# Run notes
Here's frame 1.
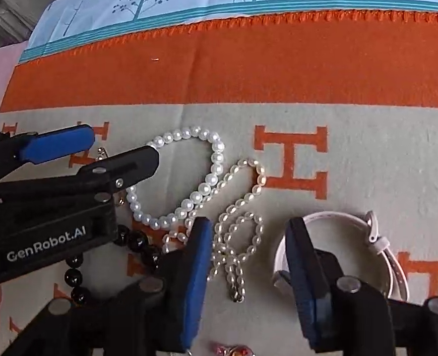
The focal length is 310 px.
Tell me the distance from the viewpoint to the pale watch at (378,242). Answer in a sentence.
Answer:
It's about 0.135 metres away.
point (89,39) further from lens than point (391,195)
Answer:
yes
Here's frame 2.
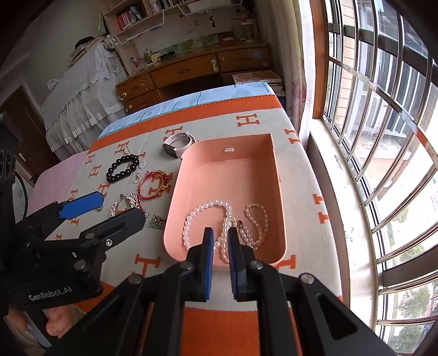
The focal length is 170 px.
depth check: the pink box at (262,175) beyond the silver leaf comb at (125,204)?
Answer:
no
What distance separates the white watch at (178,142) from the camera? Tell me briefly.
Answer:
Around 0.346 metres.
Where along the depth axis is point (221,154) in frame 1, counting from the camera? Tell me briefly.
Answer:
Around 0.201 metres.
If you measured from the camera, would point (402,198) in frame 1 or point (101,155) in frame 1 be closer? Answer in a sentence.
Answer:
I'd say point (402,198) in frame 1.
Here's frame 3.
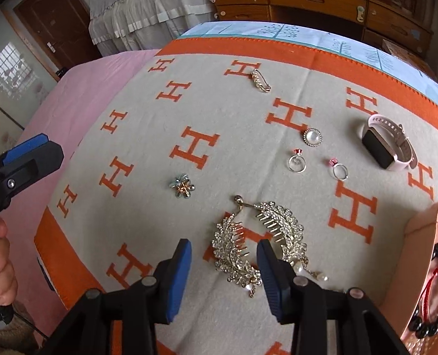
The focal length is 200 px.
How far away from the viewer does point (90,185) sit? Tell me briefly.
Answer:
Looks like 0.233 metres.
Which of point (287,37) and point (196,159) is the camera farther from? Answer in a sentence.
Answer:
Point (287,37) is the more distant one.
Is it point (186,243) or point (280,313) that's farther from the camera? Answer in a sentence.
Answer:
That's point (186,243).
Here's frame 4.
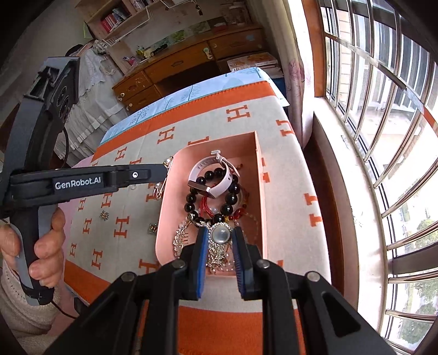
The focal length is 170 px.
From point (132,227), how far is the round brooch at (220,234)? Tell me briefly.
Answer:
Around 0.220 metres, point to point.
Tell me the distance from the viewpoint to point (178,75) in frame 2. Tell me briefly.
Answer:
Close to 0.957 metres.
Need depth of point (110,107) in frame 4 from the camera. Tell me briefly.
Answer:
Around 1.099 metres.
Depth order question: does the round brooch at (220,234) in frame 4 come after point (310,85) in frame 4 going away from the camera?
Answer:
no
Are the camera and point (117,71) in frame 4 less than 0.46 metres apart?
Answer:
no
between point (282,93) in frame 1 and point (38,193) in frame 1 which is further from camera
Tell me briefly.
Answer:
Looks like point (282,93) in frame 1.
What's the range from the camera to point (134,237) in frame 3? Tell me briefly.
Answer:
About 0.180 metres.
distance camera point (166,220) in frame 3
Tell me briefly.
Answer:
0.180 metres, roughly.
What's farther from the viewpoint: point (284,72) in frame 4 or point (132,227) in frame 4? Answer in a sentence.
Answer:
I'd go with point (284,72) in frame 4.
